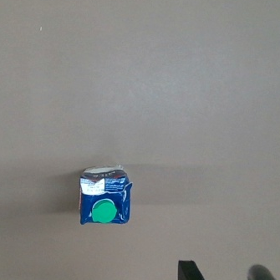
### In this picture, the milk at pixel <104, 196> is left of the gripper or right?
Right

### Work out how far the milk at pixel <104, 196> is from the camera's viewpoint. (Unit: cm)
44.7 cm

